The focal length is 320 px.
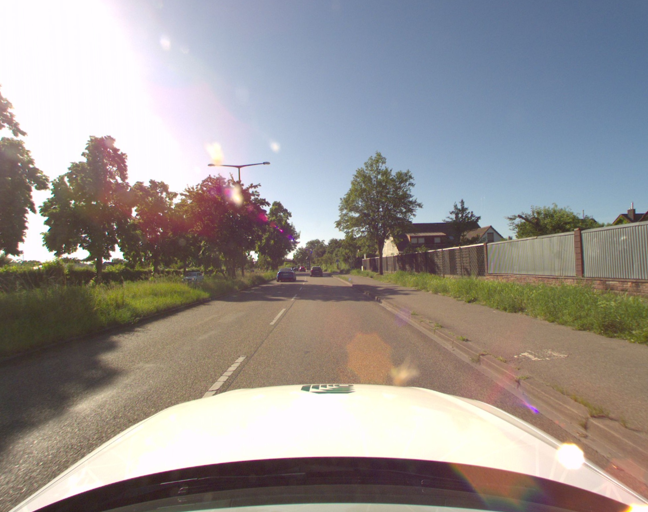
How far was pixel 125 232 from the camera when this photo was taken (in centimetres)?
3225

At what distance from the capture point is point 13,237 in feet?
67.8

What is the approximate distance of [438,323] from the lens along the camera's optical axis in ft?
24.1

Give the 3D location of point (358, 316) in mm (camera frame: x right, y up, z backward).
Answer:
(1037, -1791, -9575)

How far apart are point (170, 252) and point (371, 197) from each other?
30.5m

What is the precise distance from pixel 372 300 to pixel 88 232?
27.6 m

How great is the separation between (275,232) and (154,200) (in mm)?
23126

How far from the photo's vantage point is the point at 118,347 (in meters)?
6.39

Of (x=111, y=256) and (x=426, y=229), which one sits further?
(x=426, y=229)

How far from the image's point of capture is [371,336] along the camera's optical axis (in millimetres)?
6777

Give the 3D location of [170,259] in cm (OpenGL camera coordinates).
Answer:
(-2143, -53, -4459)

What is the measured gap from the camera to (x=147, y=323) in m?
9.25

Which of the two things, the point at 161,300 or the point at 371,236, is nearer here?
the point at 161,300

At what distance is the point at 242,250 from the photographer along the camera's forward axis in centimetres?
2839

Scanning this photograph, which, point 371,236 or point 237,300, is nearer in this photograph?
point 237,300

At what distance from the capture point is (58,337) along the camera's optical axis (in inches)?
251

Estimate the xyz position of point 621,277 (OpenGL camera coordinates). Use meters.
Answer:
(8.95, -0.65, -9.67)

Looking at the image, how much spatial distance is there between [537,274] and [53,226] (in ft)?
118

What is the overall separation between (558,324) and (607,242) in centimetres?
573

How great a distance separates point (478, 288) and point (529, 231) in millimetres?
5830

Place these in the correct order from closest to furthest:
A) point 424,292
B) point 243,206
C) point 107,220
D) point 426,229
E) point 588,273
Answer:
1. point 588,273
2. point 424,292
3. point 243,206
4. point 107,220
5. point 426,229

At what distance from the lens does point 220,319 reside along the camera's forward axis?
9.42 m

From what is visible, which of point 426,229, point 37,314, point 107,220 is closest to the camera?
point 37,314
